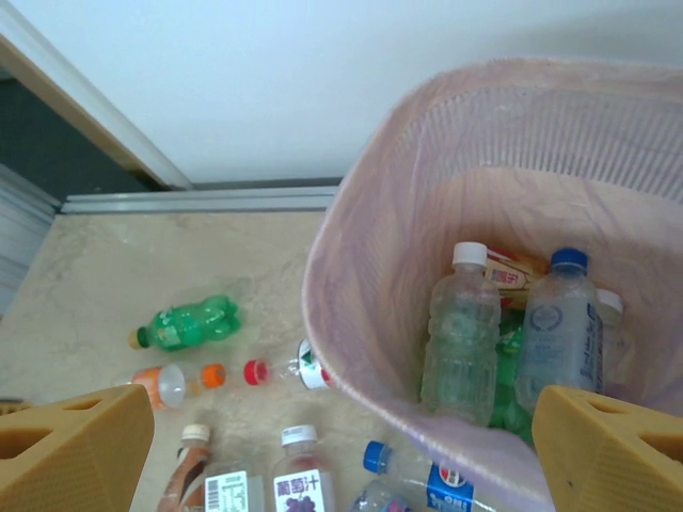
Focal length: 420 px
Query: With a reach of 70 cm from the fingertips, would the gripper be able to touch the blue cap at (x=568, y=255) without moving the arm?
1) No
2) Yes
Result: 2
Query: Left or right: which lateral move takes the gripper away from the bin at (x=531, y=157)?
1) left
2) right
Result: 1
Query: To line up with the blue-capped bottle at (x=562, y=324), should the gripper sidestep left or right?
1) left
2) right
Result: 2
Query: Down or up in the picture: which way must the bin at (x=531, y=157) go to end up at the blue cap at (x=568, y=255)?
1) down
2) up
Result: 1
